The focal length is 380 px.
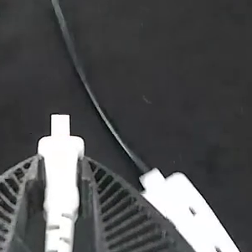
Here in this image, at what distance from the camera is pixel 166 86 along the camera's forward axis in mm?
226

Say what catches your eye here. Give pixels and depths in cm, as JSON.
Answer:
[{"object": "outlet socket", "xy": [192, 222], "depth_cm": 19.6}]

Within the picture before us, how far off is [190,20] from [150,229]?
172 millimetres

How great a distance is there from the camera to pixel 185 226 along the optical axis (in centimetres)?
19.5

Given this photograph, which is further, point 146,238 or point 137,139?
point 137,139

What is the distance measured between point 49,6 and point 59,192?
0.144 metres

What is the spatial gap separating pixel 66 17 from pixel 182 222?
13.4 centimetres

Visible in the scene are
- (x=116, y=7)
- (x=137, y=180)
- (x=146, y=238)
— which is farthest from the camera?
(x=116, y=7)

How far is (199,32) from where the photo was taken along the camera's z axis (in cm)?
23.8

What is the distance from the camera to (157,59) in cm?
22.9

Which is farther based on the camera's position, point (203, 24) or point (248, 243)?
point (203, 24)

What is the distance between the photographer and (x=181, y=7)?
24.0 centimetres

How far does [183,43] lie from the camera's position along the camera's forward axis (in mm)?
234

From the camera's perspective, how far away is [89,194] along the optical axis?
4.45 inches

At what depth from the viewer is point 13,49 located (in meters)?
0.215

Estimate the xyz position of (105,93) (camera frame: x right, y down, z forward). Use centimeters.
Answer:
(-1.2, -1.9, 21.8)

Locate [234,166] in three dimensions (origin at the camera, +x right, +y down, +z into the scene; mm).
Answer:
(59, 22, 220)

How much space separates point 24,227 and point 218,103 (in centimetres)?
15.6
